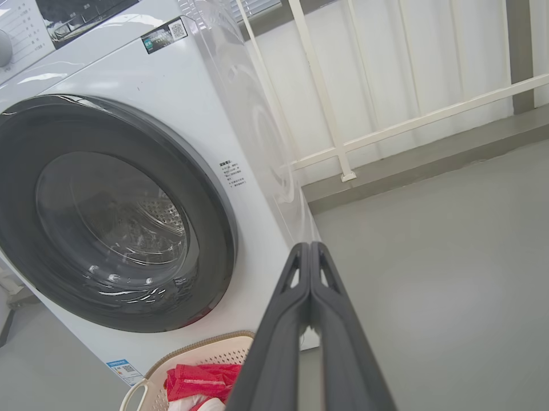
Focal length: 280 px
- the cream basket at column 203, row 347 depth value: 65.9 cm
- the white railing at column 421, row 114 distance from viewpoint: 130.0 cm
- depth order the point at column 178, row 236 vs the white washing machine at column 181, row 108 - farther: the point at column 178, row 236
